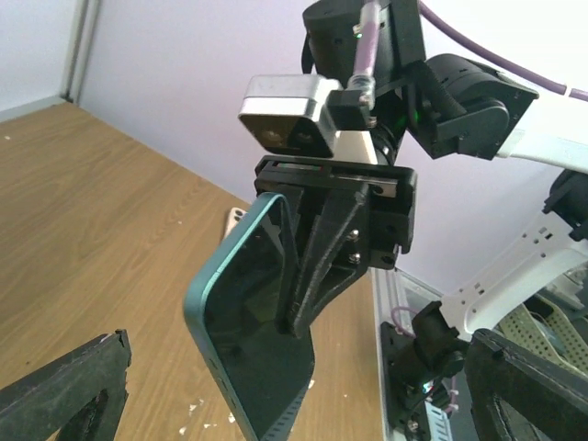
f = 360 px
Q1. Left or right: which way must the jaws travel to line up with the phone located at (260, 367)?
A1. left

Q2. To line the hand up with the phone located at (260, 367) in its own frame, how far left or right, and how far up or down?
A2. left 1.5 cm; down 5.6 cm

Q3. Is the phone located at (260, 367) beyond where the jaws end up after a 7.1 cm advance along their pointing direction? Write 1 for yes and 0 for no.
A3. 0

